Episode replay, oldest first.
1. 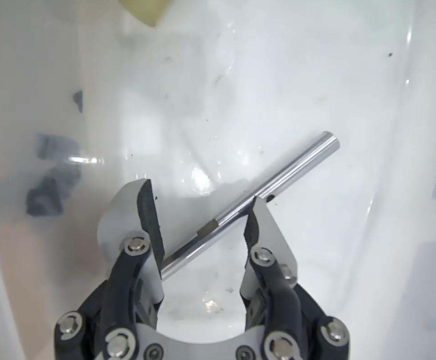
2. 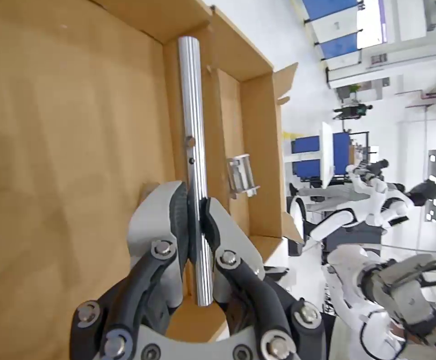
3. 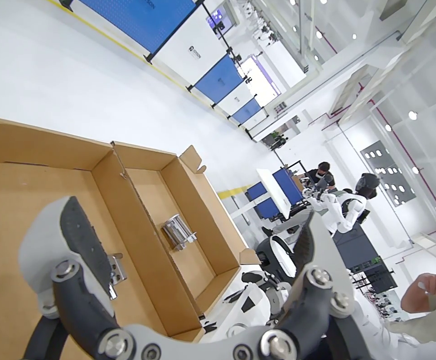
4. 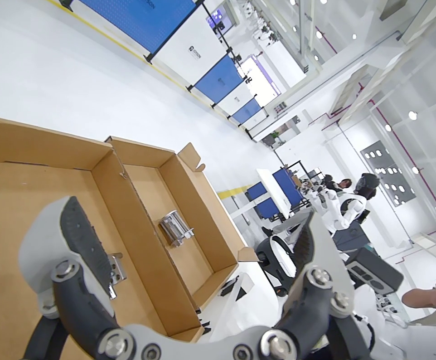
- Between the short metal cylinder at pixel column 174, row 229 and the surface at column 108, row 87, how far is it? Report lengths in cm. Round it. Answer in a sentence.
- The short metal cylinder at pixel column 174, row 229 lies at a distance from the surface at column 108, row 87 of about 202 centimeters.
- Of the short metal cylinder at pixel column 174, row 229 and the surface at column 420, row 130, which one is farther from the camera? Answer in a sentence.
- Looking at the surface at column 420, row 130 and the short metal cylinder at pixel column 174, row 229, the one further back is the surface at column 420, row 130.
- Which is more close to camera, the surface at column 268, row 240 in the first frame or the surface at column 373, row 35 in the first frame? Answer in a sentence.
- Of the surface at column 268, row 240 in the first frame and the surface at column 373, row 35 in the first frame, the one in front from the camera's view is the surface at column 268, row 240 in the first frame.
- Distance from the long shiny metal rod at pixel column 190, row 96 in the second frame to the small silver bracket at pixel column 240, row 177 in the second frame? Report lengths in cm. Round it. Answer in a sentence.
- Measured point to point, the small silver bracket at pixel column 240, row 177 in the second frame and the long shiny metal rod at pixel column 190, row 96 in the second frame are 22 centimeters apart.
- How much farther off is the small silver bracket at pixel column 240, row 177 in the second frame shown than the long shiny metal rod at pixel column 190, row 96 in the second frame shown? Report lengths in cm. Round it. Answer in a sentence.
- With the long shiny metal rod at pixel column 190, row 96 in the second frame shown set to zero depth, the small silver bracket at pixel column 240, row 177 in the second frame shown sits at 21 centimeters.
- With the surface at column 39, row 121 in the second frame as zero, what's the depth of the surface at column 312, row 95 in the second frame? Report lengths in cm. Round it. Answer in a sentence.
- How much farther the surface at column 312, row 95 in the second frame is than the surface at column 39, row 121 in the second frame from the camera: 441 centimeters.
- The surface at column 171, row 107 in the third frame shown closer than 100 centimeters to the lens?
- no
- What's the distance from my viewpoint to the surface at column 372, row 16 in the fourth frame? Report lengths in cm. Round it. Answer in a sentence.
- From the lens, the surface at column 372, row 16 in the fourth frame is about 450 centimeters away.
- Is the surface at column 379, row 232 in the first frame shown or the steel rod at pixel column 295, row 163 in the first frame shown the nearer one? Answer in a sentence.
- Out of the surface at column 379, row 232 in the first frame shown and the steel rod at pixel column 295, row 163 in the first frame shown, closest to the camera is the steel rod at pixel column 295, row 163 in the first frame shown.
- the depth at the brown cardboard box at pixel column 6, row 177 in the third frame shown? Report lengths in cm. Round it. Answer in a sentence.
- The brown cardboard box at pixel column 6, row 177 in the third frame shown lies at roughly 23 centimeters from the camera.
